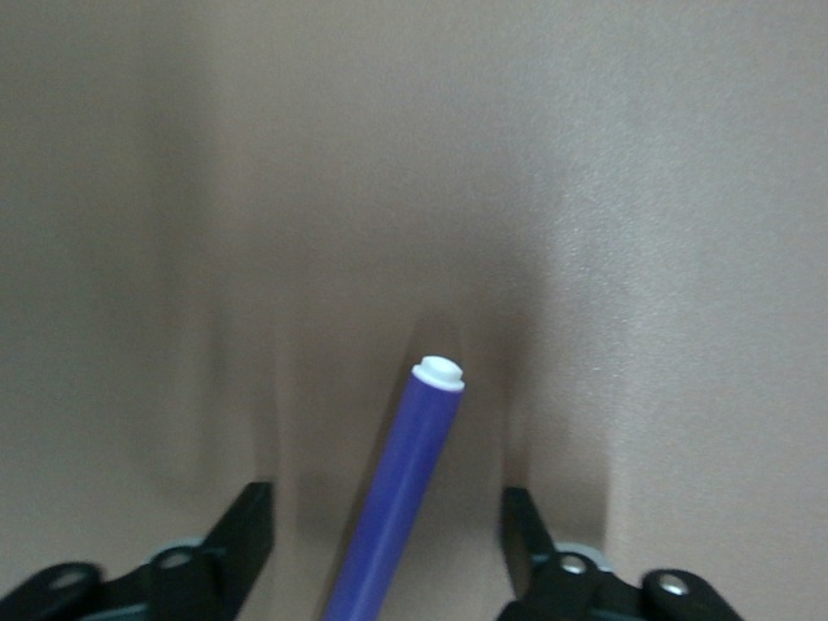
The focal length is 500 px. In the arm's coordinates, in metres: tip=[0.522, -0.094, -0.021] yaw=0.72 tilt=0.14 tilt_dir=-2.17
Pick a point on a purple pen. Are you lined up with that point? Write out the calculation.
Purple pen: pixel (403, 500)
Spot straight below the gripper: (386, 505)
Offset right in the picture ≈ 0.010 m
Offset up in the picture ≈ 0.016 m
Picture right, in the arm's axes = (cos(yaw), sin(yaw)) = (cos(0.72), sin(0.72)) = (0.752, 0.659)
Picture up, in the arm's axes = (-sin(yaw), cos(yaw)) = (-0.659, 0.752)
Move = offset right × picture right + offset up × picture up = 0.010 × (0.752, 0.659) + 0.016 × (-0.659, 0.752) = (-0.003, 0.019) m
Goal = tip + move = (0.522, -0.094) + (-0.003, 0.019) = (0.519, -0.075) m
Length of the move = √((-0.003)² + 0.019²) = 0.019 m
Lined up (within 0.02 m)? 0.019 < 0.02, so yes
